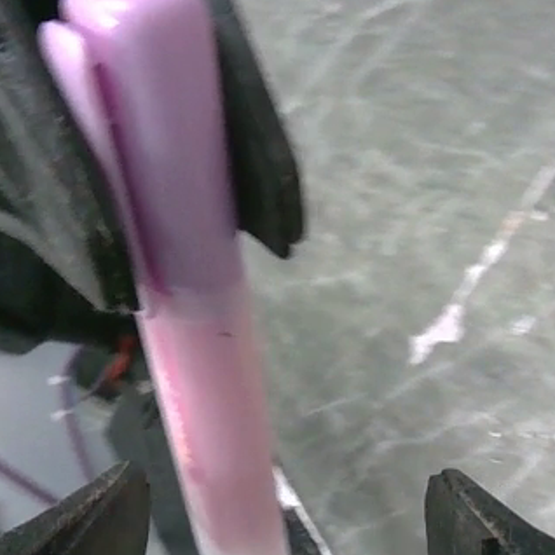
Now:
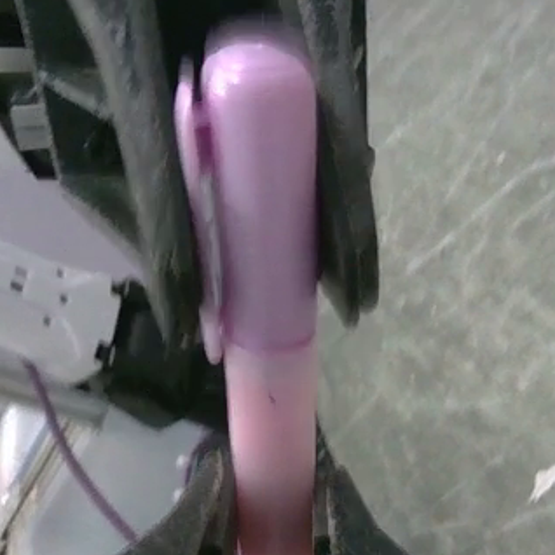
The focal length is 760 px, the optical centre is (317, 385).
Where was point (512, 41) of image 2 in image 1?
out of view
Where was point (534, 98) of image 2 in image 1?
out of view
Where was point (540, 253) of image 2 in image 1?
[386, 109]
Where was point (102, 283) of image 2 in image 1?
out of view
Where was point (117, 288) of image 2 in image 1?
out of view
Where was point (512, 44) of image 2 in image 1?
out of view
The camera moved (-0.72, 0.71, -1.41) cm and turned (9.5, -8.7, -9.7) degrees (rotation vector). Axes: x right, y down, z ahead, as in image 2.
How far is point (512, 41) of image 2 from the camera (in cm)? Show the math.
In image 1: out of view, so can't triangulate
Estimated depth ≈ 49.7 cm
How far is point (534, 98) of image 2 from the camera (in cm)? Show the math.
In image 1: out of view, so can't triangulate
Estimated depth ≈ 46.1 cm
